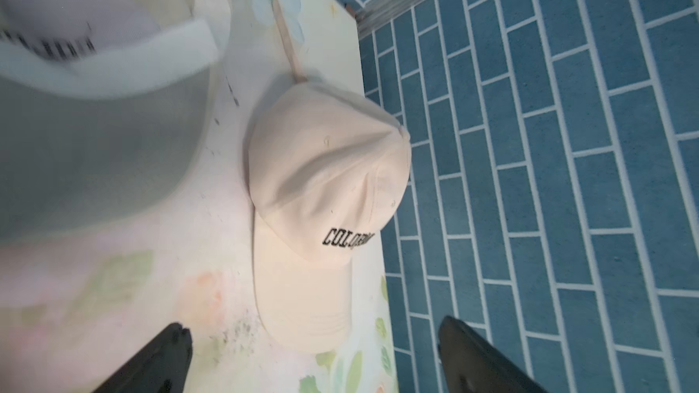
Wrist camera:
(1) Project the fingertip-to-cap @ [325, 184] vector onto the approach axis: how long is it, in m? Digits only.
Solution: 0.14
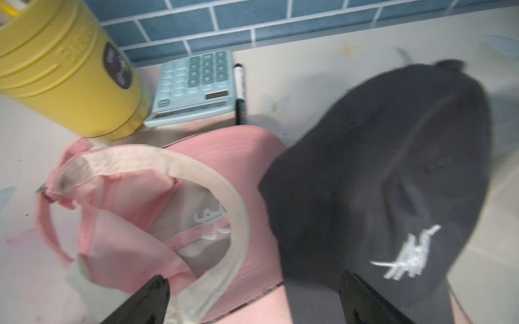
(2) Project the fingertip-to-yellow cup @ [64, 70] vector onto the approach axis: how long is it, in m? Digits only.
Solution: 0.13
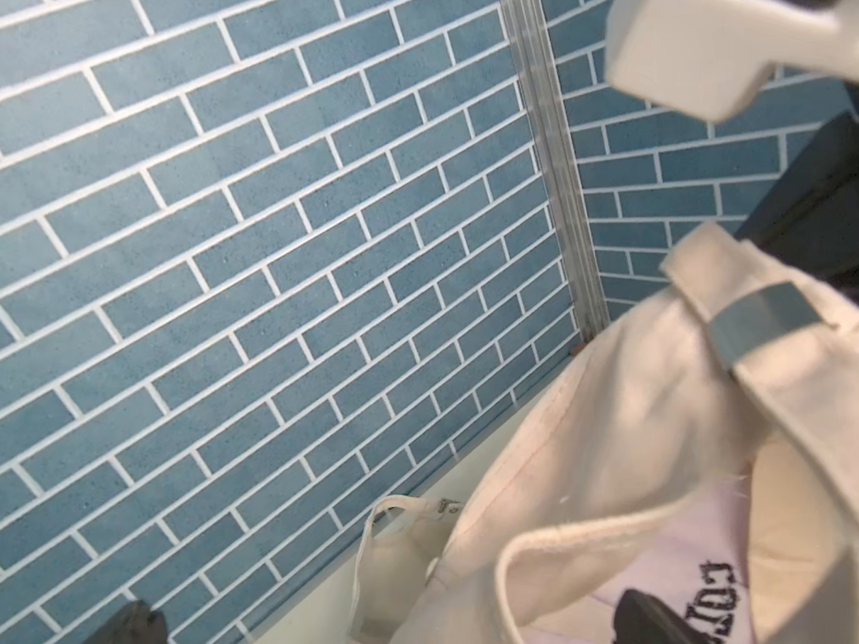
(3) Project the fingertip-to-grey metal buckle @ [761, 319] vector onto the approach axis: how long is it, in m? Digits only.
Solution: 0.04
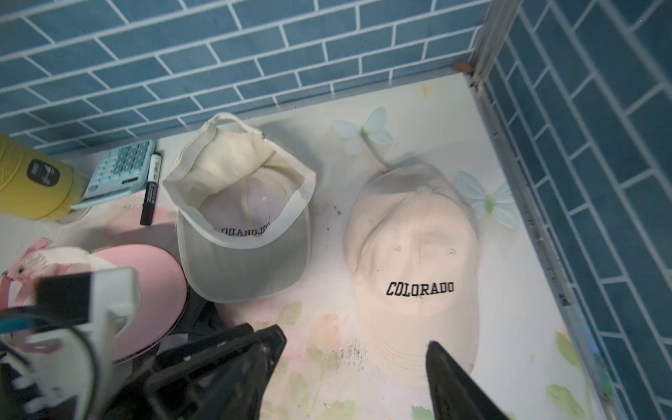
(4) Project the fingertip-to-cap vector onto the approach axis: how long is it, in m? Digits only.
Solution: 0.18
